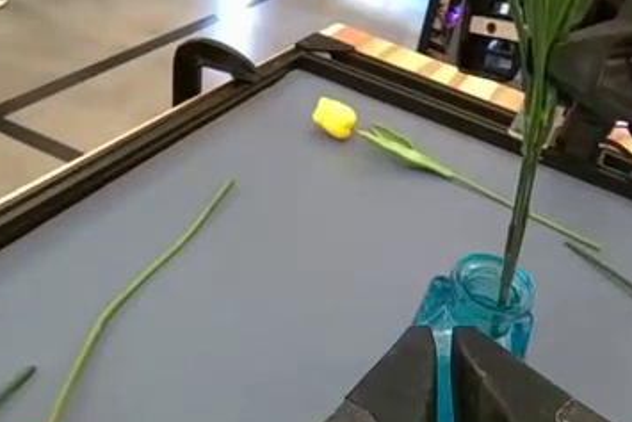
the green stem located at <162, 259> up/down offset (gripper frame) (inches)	down 4
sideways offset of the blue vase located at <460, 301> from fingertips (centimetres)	right 3
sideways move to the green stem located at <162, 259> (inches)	left 7
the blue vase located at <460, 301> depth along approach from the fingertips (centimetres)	18
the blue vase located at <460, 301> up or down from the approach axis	down
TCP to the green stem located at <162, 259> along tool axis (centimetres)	31
